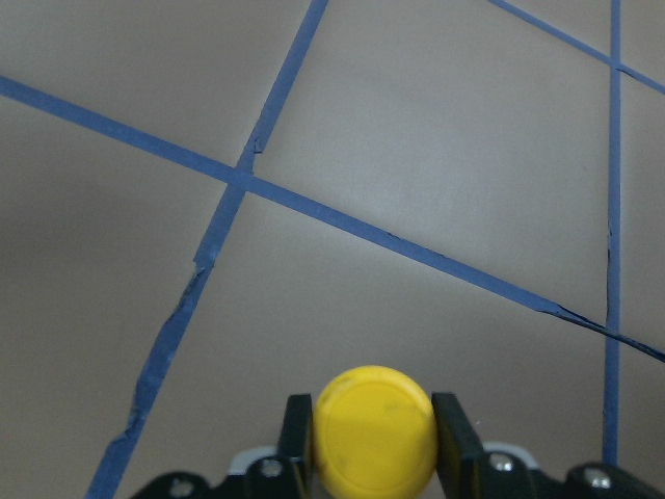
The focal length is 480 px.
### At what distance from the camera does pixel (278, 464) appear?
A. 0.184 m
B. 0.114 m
B

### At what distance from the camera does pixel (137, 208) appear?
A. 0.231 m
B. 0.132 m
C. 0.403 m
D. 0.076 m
A

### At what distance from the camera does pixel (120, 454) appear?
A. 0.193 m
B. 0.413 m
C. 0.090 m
A

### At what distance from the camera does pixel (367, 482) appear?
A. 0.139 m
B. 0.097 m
A

